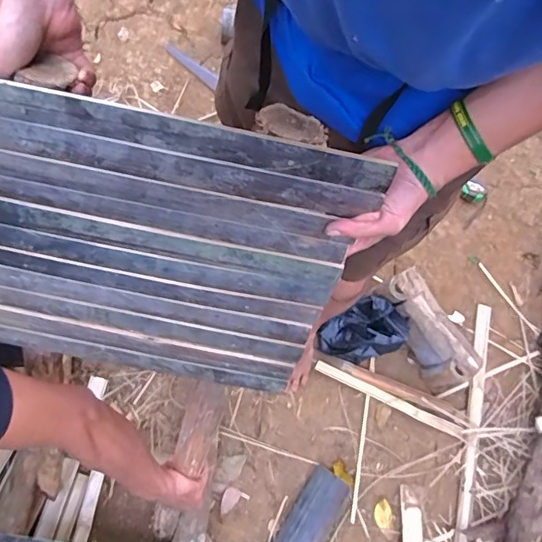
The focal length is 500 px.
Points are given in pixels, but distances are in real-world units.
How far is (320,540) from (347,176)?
37.90 inches

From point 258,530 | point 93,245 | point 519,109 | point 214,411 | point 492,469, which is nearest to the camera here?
point 519,109

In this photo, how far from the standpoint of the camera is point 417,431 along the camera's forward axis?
1293mm

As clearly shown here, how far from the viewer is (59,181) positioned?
44.8 centimetres

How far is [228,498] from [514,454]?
705 millimetres

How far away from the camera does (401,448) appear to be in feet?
4.193

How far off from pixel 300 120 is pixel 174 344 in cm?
30.3

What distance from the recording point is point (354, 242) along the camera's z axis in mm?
508

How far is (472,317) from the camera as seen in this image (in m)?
1.407

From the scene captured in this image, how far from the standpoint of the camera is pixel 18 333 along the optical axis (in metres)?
0.596

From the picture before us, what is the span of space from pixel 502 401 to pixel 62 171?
4.110ft

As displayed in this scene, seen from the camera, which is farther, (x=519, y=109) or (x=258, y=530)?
(x=258, y=530)

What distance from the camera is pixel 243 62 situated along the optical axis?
663 millimetres

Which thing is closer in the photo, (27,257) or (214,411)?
(27,257)

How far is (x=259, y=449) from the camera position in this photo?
48.04 inches

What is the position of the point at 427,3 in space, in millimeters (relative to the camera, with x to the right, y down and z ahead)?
(85, -147, 276)

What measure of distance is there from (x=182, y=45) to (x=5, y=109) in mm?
1220

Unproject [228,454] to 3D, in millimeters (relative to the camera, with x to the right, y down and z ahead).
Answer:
(-102, 431, 1203)

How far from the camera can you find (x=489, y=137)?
0.453 meters

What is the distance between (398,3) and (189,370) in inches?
18.81

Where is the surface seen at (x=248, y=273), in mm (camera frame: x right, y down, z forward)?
(-25, 2, 526)

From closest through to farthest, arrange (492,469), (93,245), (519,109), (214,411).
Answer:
(519,109) → (93,245) → (214,411) → (492,469)

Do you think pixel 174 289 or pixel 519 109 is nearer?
pixel 519 109
